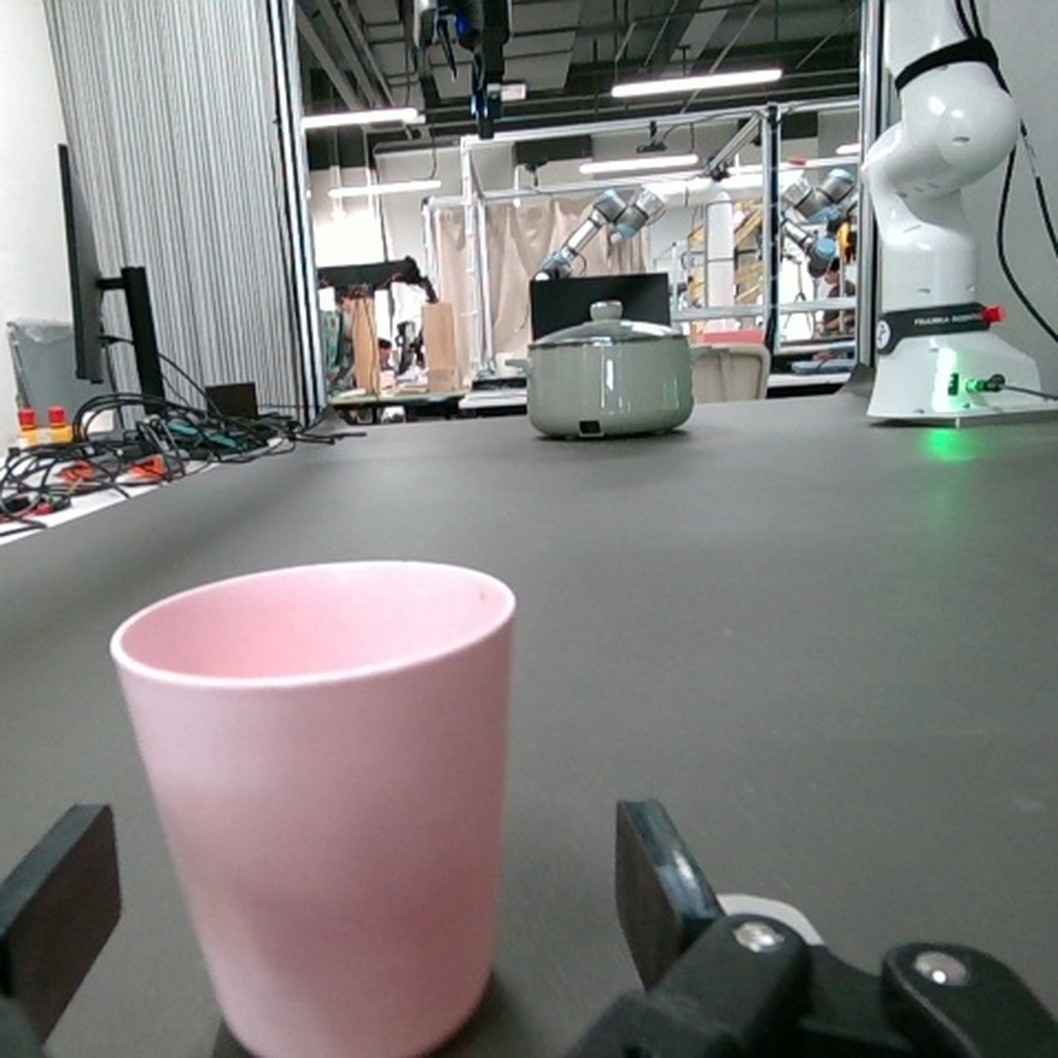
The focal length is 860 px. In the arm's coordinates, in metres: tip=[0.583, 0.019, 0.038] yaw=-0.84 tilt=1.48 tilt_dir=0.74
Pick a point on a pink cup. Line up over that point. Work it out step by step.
Pink cup: pixel (318, 706)
Going straight down, the gripper lands at: (390, 1011)
Gap right in the picture ≈ -0.001 m
Gap up in the picture ≈ -0.031 m (measured parallel to the ground, though from here the point appears above the landing spot)
Picture right, in the arm's axes = (cos(yaw), sin(yaw)) = (cos(-0.84), sin(-0.84)) = (0.667, -0.745)
Picture up, in the arm's axes = (-sin(yaw), cos(yaw)) = (0.745, 0.667)
Move = gap right * picture right + gap up * picture up = -0.001 * (0.667, -0.745) + (-0.031) * (0.745, 0.667) = (-0.024, -0.020) m
Goal = tip + move = (0.583, 0.019) + (-0.024, -0.020) = (0.559, -0.001) m
Length of the move = sqrt((-0.024)^2 + (-0.020)^2) = 0.031 m
Lined up before moving (within 0.02 m)? 0.031 >= 0.02, so no
